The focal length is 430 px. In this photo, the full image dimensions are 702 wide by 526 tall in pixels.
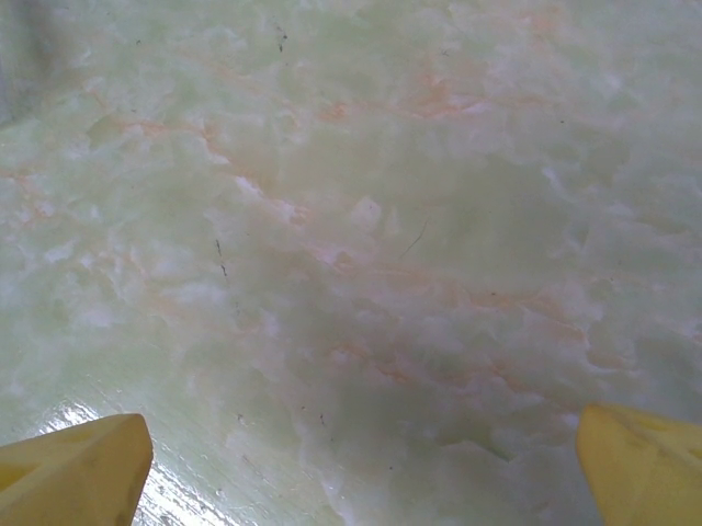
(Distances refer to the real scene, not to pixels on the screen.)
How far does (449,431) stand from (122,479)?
0.404ft

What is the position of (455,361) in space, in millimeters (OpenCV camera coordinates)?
(42, 41, 178)

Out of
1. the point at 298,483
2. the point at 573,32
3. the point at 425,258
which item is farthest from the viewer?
the point at 573,32

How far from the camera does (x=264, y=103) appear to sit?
0.216 metres

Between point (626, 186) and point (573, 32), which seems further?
point (573, 32)

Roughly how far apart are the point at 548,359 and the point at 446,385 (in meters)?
0.044

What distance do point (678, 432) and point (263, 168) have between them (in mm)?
182

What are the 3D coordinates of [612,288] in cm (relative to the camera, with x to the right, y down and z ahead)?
(11.2, 1.1, 18.4)

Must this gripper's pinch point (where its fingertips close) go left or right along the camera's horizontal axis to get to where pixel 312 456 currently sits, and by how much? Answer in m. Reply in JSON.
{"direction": "left", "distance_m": 0.019}

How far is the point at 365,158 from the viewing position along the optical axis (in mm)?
205

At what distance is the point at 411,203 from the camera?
19.8 centimetres

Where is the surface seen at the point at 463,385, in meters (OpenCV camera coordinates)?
(0.045, 0.050, 0.176)

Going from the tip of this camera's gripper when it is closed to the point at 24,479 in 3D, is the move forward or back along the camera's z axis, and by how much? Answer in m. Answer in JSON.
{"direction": "back", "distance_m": 0.027}

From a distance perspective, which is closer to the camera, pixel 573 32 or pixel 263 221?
pixel 263 221

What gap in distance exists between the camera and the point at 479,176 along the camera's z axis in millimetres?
201

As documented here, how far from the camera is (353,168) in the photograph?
0.204m

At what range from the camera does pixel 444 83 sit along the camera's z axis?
0.706 ft

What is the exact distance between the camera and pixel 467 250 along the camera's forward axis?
191 mm

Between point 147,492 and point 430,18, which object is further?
point 430,18

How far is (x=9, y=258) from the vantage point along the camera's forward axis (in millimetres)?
199

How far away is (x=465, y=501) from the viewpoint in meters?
0.164

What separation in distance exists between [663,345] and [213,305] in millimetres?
193

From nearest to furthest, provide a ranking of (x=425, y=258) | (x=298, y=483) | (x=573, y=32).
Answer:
(x=298, y=483) < (x=425, y=258) < (x=573, y=32)

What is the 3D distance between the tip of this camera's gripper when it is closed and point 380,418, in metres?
0.085

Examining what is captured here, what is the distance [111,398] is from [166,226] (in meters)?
0.079

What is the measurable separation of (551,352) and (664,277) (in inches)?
2.42

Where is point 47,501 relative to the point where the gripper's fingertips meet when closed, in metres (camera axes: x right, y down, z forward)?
(-0.049, 0.001, -0.027)
